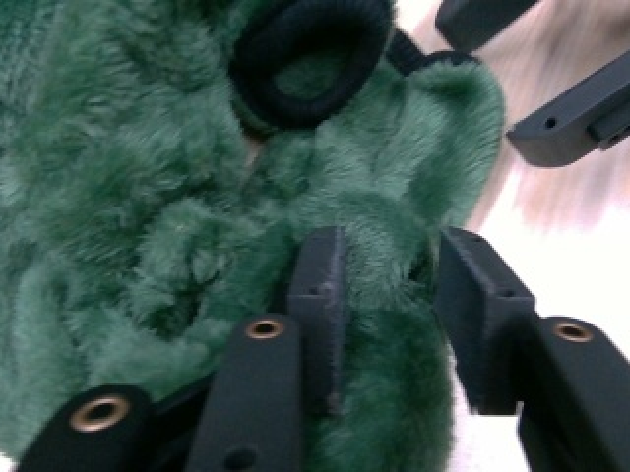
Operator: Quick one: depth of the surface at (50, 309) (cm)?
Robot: Approx. 10.1 cm.
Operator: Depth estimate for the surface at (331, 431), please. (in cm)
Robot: Approx. 7.4 cm.
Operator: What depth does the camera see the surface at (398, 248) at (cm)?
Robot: Approx. 9.6 cm.
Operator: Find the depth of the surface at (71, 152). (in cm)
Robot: Approx. 9.9 cm.
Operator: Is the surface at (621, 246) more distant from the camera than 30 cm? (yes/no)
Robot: No.
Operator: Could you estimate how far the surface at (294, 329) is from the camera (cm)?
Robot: Approx. 6.7 cm.
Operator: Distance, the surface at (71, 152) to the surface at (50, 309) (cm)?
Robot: Approx. 3.5 cm.
